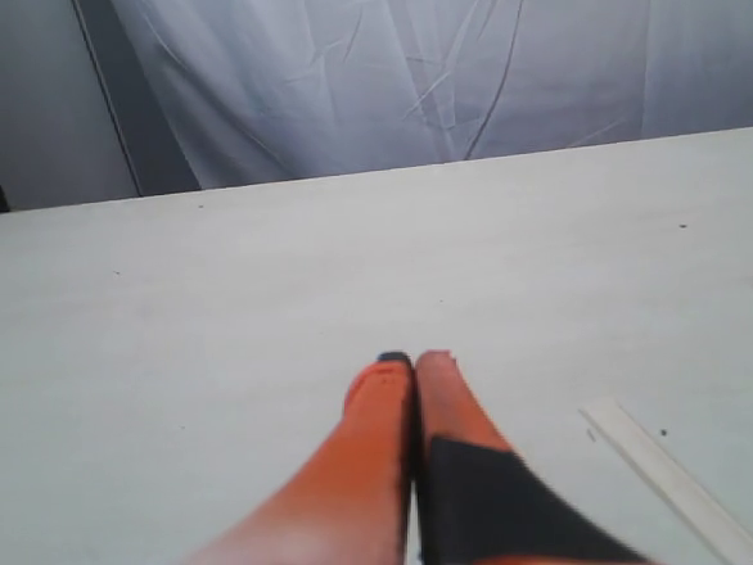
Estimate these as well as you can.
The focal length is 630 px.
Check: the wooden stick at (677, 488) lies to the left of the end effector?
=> No
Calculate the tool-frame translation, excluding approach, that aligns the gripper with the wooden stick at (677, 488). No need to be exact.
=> 0.13 m right, then 0.16 m down
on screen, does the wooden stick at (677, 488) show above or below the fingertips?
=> Below
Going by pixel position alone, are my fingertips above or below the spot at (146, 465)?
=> Above
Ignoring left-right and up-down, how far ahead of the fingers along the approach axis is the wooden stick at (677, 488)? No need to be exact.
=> ~0.15 m
